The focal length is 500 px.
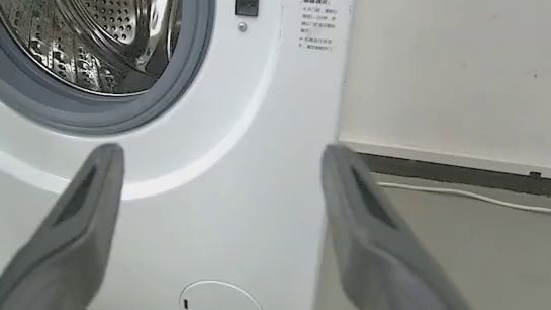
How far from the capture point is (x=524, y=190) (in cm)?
107.1

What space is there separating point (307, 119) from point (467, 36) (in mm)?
590

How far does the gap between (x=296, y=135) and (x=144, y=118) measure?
0.564 feet

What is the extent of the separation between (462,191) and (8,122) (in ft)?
2.840

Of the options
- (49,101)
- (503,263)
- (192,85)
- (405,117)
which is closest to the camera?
(192,85)

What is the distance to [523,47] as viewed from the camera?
3.067 feet

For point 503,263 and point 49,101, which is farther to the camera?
point 503,263

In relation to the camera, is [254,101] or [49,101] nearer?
[254,101]

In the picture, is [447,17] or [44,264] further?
[447,17]

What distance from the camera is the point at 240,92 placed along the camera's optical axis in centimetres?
49.7

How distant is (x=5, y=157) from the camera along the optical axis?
0.592 meters

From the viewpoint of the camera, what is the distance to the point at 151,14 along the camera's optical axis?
85.2 cm

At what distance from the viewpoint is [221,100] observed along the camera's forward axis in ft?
1.657

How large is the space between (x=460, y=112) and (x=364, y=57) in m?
0.217

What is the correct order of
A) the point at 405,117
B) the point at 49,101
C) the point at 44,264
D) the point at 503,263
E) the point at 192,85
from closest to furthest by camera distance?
1. the point at 44,264
2. the point at 192,85
3. the point at 49,101
4. the point at 503,263
5. the point at 405,117

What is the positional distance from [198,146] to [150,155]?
0.205 ft

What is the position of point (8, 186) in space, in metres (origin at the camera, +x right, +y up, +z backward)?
(-0.338, -0.041, -0.599)

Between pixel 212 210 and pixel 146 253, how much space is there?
12.3 cm

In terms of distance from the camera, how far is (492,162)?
41.47 inches

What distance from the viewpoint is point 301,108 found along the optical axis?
0.475 metres

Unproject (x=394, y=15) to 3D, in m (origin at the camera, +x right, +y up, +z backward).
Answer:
(0.219, 0.259, -0.945)

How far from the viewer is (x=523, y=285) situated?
2.812ft

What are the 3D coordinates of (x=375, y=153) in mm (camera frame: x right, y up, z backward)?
(208, 5, -1088)
